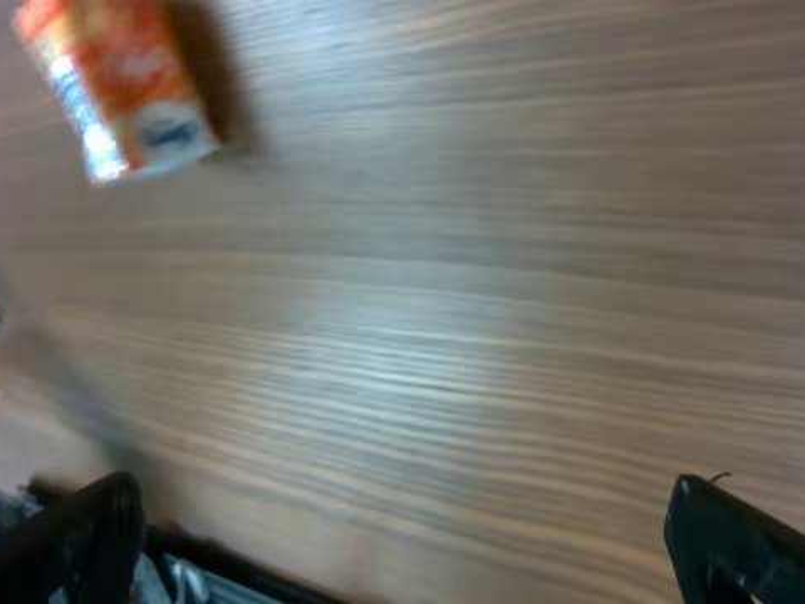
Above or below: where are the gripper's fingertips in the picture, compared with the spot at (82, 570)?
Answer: Above.
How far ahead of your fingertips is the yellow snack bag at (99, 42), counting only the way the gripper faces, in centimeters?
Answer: 16.8 cm.
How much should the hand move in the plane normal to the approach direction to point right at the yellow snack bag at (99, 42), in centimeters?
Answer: Left: 12.5 cm / up: 7.6 cm.
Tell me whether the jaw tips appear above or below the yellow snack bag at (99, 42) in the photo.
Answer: Below.
